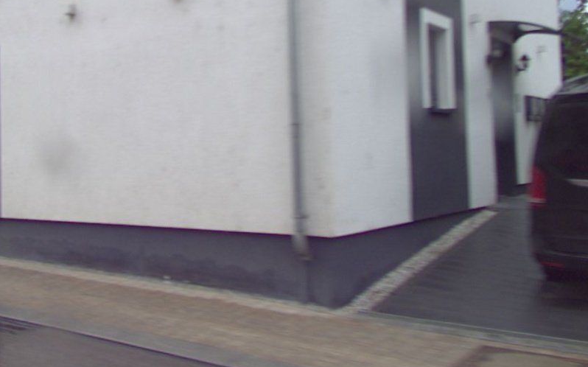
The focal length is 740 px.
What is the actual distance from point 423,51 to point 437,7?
32.2 inches

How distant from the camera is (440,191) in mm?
9116

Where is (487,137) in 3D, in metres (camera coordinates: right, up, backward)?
(2.56, 0.63, -10.86)

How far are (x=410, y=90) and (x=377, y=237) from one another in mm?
1745

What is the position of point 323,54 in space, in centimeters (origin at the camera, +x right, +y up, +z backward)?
(25, 113, -678)

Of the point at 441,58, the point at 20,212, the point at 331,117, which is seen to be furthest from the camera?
the point at 441,58

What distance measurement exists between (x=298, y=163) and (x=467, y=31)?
4292 millimetres

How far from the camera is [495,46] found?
1102 cm

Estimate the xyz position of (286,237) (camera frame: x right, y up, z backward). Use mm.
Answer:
(-88, -486, -7058)

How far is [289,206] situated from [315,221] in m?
0.28

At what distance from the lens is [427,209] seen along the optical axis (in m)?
8.75

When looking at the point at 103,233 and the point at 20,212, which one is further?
the point at 20,212

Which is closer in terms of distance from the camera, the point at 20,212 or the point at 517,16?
the point at 20,212

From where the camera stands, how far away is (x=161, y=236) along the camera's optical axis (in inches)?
302

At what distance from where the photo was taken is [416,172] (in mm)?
8481

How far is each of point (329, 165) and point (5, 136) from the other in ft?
14.6

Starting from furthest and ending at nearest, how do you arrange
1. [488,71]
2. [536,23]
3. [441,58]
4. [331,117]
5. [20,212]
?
[536,23] > [488,71] > [441,58] > [20,212] > [331,117]

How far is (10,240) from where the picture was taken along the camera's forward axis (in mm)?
8995

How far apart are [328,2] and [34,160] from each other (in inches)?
165

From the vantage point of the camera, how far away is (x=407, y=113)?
8287mm

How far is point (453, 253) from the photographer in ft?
28.5

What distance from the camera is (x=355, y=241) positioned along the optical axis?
23.4 feet

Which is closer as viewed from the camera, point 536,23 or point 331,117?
point 331,117
